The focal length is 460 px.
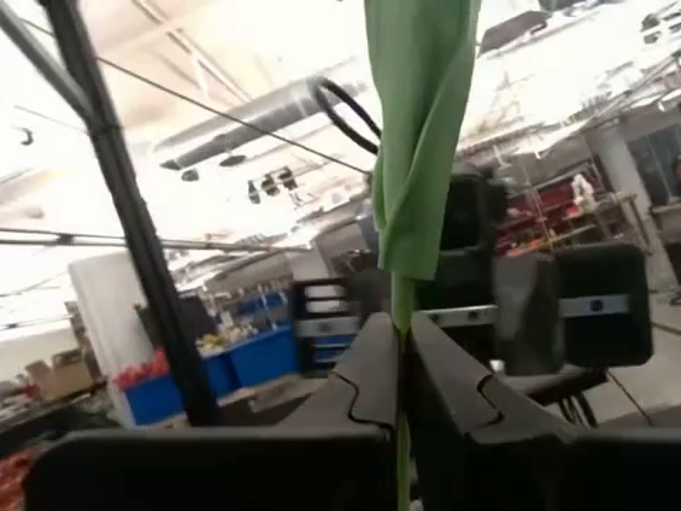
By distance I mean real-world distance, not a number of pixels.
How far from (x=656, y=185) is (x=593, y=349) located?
194.51 inches

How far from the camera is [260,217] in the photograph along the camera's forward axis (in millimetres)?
4762

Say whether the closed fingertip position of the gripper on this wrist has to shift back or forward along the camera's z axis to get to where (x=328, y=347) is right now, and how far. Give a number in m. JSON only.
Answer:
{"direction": "forward", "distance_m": 0.146}

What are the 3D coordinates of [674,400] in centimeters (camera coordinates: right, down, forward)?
(189.8, 82.7, 251.0)

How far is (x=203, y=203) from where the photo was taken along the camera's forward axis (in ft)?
15.466

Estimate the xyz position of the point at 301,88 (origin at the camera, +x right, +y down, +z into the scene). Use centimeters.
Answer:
(-33.0, -142.0, 393.3)

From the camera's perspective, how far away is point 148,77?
136.03 inches

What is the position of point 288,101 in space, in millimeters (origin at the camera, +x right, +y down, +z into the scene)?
(-438, -1308, 3928)

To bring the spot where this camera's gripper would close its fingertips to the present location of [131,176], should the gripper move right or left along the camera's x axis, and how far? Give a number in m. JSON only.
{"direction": "left", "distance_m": 0.296}

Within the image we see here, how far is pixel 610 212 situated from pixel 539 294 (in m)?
4.876

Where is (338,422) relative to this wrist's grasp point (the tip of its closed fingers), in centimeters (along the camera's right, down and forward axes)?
(-1.5, 0.2, -5.0)

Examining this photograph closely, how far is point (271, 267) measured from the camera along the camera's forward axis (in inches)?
189.94

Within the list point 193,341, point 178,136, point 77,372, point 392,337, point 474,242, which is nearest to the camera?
point 392,337

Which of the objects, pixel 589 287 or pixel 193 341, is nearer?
pixel 589 287

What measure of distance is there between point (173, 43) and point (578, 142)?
12.144ft

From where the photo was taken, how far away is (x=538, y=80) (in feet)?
14.481

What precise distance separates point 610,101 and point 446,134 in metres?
5.120

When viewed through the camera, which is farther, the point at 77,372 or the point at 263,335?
the point at 77,372

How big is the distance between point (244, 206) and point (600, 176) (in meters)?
3.543

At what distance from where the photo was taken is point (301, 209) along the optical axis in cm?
476.2

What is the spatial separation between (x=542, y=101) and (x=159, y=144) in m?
3.604

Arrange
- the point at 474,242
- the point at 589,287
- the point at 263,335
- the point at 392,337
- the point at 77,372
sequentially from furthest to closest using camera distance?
1. the point at 77,372
2. the point at 263,335
3. the point at 474,242
4. the point at 589,287
5. the point at 392,337

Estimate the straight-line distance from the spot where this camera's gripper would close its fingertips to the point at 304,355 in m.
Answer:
0.158

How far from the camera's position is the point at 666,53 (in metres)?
4.116

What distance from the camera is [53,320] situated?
385.7 cm

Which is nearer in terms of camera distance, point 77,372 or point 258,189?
point 77,372

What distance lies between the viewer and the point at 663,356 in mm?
3107
